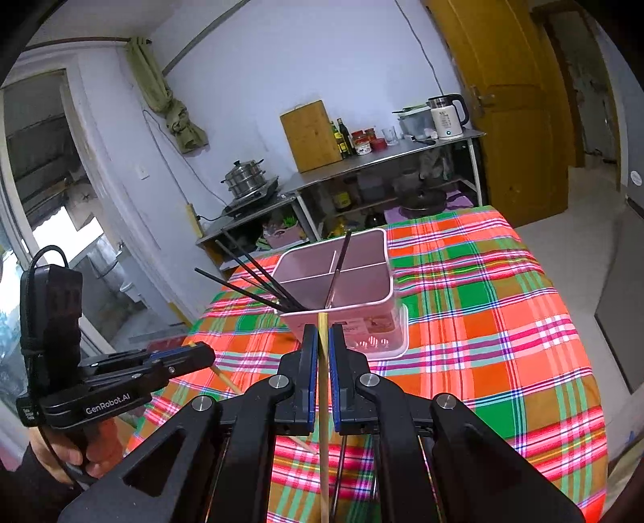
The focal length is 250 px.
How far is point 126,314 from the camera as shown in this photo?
3.018m

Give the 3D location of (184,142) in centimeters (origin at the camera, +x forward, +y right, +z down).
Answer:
(143.8, -99.7, -93.4)

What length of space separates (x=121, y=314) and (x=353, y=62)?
433.3 centimetres

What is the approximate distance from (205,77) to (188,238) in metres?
1.221

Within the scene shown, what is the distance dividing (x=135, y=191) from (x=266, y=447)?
153.9 centimetres

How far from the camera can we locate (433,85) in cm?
118.2

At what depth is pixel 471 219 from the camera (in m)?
0.475

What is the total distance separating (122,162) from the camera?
97.2 centimetres

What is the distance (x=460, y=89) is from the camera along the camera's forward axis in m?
1.154

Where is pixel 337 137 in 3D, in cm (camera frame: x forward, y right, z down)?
(145.4, 11.0, -86.6)

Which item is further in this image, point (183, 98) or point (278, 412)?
point (183, 98)

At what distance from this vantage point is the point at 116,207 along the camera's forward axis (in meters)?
1.013

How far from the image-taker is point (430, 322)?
12.52 inches

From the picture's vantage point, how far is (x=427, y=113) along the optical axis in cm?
111.6

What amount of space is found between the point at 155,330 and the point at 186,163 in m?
1.762

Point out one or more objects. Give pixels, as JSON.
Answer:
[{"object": "pale stick", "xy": [227, 380]}]

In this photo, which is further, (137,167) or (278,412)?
(137,167)
